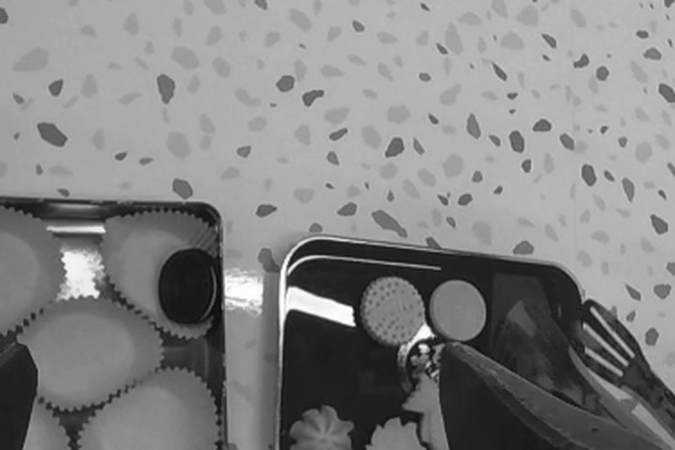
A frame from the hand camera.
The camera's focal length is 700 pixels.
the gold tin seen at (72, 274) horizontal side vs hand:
left
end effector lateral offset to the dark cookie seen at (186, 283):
left: 4.3 cm
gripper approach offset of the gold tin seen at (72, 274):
18.4 cm
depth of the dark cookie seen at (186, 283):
43.1 cm
